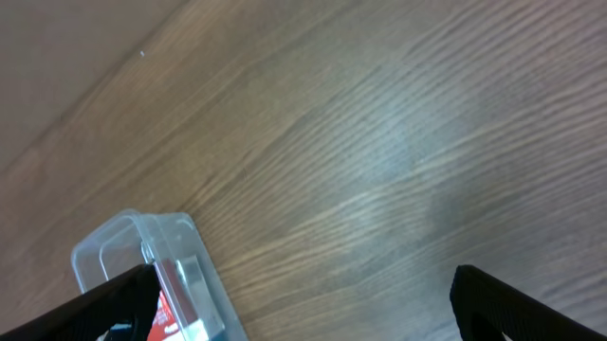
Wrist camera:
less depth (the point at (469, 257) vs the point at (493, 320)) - The point at (493, 320).
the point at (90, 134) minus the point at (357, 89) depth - 0.17m.
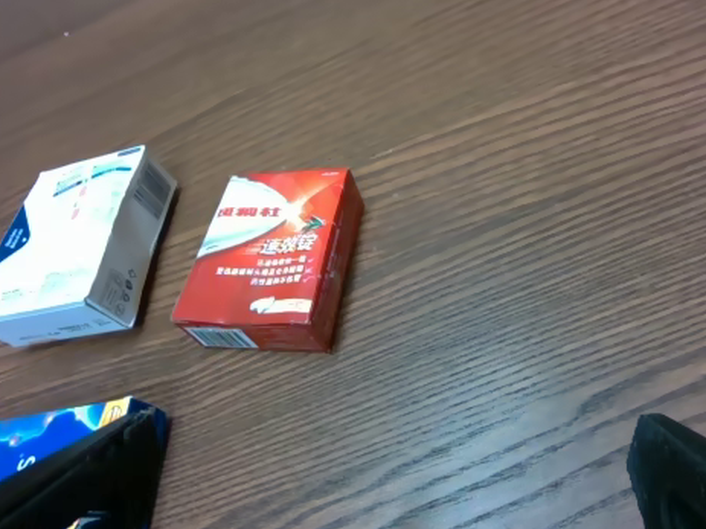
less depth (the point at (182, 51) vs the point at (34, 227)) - The point at (34, 227).
